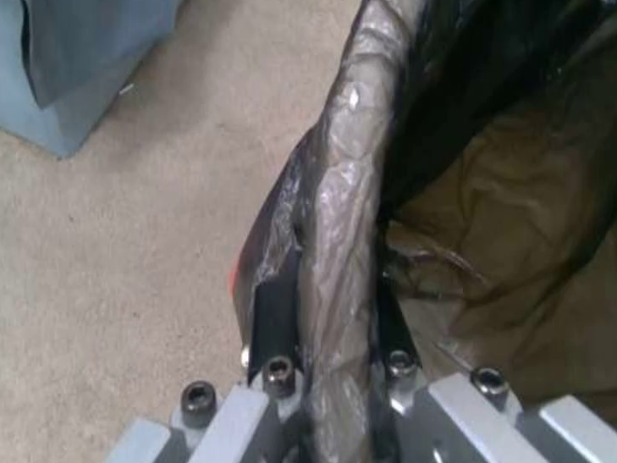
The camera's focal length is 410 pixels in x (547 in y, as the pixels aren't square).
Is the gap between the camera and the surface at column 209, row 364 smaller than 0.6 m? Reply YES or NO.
YES
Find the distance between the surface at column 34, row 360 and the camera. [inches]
14.8 in
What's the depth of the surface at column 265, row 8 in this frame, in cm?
69.8 cm
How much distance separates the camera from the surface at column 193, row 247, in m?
0.470 m
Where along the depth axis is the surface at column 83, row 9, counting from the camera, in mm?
334 mm
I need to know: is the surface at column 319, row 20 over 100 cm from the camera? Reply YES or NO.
NO
